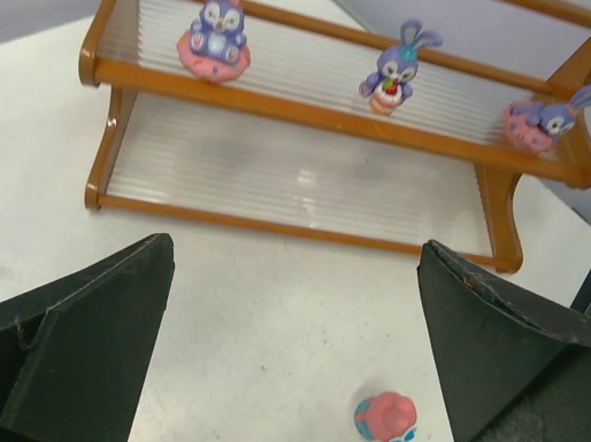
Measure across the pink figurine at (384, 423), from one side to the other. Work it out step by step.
Actual size ~ 4.3 cm
Opposite edges: (377, 439), (398, 394)
Apparent size = sqrt((398 - 377)**2 + (439 - 394)**2) = 50 px
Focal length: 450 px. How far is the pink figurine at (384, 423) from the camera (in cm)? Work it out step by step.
Depth = focal length * actual size / apparent size = 450 * 4.3 / 50 = 38.7 cm
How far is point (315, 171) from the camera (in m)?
0.562
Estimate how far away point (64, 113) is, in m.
0.508
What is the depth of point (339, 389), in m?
0.437
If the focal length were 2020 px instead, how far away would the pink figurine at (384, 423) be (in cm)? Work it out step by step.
Depth = focal length * actual size / apparent size = 2020 * 4.3 / 50 = 173.7 cm
